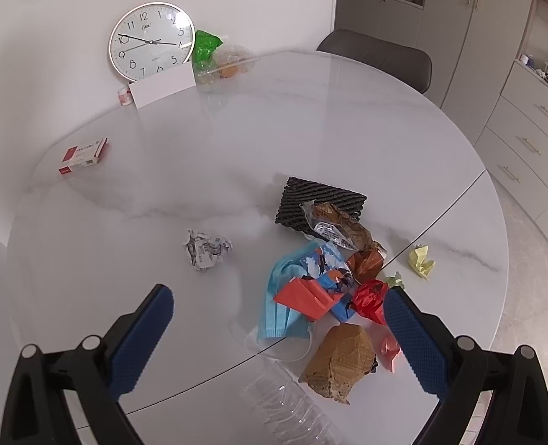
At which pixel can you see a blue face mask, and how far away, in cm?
[282,315], 29.6 cm

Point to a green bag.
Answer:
[205,48]

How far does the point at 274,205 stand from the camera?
41.8 cm

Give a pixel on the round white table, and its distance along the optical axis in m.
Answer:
[324, 123], 0.545 m

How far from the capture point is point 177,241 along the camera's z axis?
0.38m

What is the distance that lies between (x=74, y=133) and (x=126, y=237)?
497 mm

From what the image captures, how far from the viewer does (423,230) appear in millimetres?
387

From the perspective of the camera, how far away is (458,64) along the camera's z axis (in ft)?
4.08

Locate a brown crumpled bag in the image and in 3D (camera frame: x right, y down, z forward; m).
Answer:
[341, 359], at (0.071, 0.146, 0.240)

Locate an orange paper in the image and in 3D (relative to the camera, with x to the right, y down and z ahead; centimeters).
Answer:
(303, 297), at (3.3, 8.3, 27.9)

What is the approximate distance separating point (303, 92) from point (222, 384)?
0.67 metres

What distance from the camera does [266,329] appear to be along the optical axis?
295 millimetres

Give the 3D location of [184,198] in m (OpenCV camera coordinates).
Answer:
(-0.155, -0.042, 0.430)

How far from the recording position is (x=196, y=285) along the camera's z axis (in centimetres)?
34.5

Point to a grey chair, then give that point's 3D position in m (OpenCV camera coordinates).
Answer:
(378, 58), at (0.401, -0.629, 0.787)

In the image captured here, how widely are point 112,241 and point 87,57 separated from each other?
53.6 centimetres

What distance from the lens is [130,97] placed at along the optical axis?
2.040ft

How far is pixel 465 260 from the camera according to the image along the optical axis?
0.35m

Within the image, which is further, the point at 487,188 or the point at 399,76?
the point at 399,76

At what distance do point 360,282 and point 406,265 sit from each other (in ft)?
0.28

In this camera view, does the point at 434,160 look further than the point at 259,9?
No

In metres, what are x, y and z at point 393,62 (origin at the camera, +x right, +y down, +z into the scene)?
(0.451, -0.610, 0.766)

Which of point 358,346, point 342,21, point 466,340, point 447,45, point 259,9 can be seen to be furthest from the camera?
point 342,21
